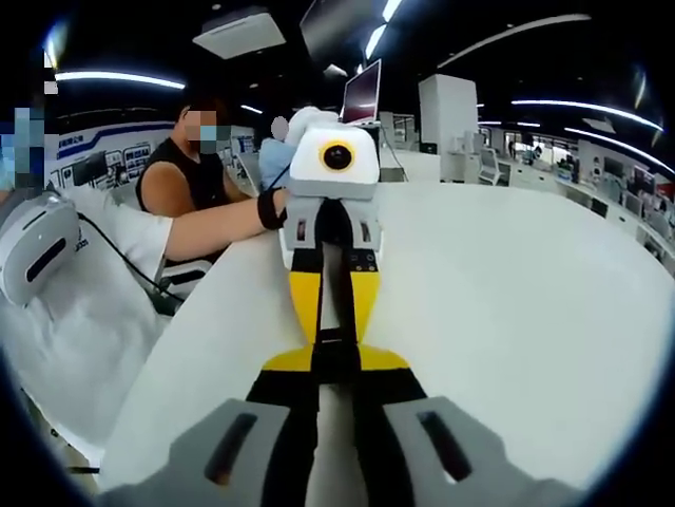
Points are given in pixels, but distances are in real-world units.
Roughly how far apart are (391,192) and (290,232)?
394 millimetres

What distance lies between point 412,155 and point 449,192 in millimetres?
1640

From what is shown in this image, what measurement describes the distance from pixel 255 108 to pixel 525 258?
6486mm

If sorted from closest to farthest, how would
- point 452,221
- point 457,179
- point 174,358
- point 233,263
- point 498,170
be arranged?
point 174,358 < point 233,263 < point 452,221 < point 498,170 < point 457,179

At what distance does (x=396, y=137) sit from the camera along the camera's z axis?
498.9 centimetres

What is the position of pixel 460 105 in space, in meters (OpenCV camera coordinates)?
(2.650, -3.163, 3.453)

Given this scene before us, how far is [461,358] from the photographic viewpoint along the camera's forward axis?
12.2 cm

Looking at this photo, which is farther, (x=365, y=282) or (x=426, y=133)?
(x=426, y=133)

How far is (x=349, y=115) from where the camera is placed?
2.584ft

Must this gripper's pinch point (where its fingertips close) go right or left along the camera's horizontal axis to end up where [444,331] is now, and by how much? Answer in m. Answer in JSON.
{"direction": "right", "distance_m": 0.070}

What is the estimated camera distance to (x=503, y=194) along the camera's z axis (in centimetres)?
49.5

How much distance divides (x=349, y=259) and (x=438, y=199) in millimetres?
381

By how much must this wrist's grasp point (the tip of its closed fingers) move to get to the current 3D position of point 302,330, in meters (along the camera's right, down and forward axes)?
(-0.037, 0.003, 0.031)

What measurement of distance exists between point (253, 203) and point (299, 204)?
0.471 ft

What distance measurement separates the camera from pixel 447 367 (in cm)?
11.9

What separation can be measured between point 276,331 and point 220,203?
2.649 feet

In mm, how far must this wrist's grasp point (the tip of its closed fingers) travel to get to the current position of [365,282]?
46

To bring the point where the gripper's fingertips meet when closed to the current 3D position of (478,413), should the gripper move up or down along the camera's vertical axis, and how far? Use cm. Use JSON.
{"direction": "down", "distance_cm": 3.8}

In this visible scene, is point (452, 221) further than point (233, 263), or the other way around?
point (452, 221)

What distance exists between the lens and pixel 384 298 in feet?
0.616

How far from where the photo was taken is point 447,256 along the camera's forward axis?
23.8 cm

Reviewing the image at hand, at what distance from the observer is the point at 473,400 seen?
9.3cm

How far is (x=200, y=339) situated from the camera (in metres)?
0.141

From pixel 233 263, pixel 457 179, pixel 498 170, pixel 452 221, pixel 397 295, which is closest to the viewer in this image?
pixel 397 295

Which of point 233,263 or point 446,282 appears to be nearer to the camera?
point 446,282

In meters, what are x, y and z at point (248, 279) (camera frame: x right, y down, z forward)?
(-0.092, 0.028, 0.218)

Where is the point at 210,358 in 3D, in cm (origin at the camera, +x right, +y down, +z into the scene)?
(-9.0, 7.5, 12.7)
